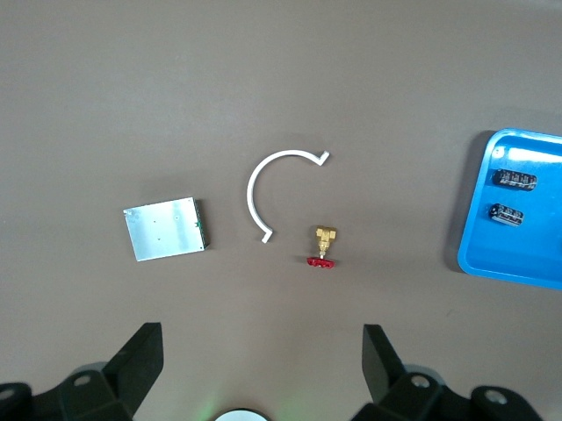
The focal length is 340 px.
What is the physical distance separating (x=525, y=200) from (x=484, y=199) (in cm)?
7.6

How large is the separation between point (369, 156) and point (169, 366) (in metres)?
0.57

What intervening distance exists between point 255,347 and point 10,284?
1.659ft

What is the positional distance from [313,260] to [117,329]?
425 mm

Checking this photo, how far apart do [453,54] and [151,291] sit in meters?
0.71

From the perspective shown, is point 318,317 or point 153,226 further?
point 318,317

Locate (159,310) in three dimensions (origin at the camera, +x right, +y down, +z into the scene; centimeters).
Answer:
(-24.8, 19.3, 67.5)

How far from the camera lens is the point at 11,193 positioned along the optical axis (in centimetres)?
64.4

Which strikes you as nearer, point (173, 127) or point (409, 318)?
point (173, 127)

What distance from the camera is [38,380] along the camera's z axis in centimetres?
70.8

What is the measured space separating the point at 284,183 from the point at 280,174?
0.02 meters

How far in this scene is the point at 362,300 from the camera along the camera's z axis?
65.9cm

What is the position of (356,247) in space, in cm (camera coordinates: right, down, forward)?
(13.6, 6.3, 64.2)

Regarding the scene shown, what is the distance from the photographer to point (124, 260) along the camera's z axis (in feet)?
2.17

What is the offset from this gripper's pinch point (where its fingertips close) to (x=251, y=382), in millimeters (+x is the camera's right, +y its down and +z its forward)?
(-56, 285, 531)

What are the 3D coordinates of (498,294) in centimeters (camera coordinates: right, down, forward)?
(41.3, 15.4, 64.9)

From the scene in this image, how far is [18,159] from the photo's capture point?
0.63 m

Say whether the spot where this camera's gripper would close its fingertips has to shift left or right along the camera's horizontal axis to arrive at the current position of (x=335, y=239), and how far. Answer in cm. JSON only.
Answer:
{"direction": "right", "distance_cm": 10.6}

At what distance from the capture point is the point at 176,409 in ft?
2.33

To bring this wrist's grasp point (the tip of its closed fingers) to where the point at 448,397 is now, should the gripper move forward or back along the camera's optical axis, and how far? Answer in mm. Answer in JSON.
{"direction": "back", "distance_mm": 61}

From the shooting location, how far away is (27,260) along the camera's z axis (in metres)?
0.67

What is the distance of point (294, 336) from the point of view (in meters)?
0.68

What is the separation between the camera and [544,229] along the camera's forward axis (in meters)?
0.62

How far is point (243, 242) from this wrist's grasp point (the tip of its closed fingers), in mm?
488

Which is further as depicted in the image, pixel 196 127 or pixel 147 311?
pixel 147 311
